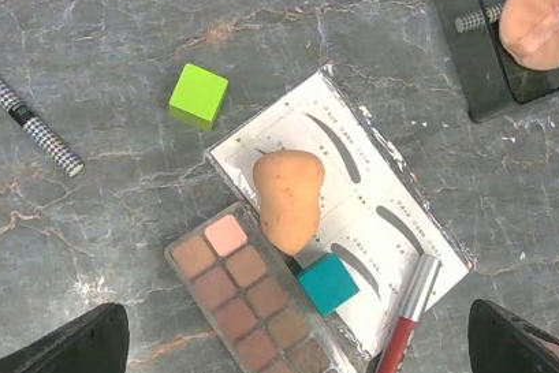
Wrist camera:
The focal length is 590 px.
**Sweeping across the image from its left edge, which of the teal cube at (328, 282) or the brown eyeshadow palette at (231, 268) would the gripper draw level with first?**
The brown eyeshadow palette.

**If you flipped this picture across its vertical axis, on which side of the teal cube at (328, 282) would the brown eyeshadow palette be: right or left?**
Right.

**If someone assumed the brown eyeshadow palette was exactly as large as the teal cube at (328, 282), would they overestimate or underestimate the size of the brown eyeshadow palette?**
Underestimate.

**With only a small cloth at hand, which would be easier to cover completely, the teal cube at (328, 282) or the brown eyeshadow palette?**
The teal cube.

